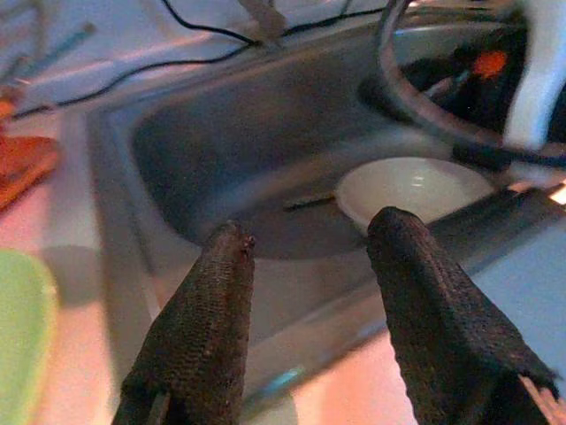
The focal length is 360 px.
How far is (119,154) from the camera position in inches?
12.03

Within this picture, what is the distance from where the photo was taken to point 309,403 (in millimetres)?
121

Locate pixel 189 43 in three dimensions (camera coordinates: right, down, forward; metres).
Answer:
(-0.133, -0.235, 0.486)

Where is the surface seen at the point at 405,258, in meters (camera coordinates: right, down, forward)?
(0.026, 0.009, 0.077)

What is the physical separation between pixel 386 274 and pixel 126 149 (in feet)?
0.965

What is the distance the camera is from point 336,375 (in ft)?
0.417

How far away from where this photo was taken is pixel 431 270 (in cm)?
7.0

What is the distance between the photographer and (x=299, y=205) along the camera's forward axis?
0.462 meters

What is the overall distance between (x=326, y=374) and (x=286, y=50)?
412 millimetres

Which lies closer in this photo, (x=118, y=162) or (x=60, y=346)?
(x=60, y=346)

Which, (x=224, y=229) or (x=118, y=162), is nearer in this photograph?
(x=224, y=229)

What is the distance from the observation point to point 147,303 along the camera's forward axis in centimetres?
16.6

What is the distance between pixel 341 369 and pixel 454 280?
0.075 meters

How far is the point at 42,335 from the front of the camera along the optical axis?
15.5cm

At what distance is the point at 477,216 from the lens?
0.179 metres

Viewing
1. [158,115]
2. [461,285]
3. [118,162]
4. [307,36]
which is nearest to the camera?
[461,285]

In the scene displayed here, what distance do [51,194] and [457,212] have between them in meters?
0.278

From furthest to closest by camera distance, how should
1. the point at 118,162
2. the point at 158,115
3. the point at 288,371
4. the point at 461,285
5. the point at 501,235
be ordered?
the point at 158,115, the point at 118,162, the point at 501,235, the point at 288,371, the point at 461,285

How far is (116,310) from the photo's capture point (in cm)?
16.5

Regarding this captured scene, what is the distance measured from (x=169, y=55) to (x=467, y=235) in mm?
454

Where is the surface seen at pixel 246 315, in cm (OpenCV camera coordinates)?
(-0.9, 2.2, 8.0)

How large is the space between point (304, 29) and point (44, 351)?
0.515 metres
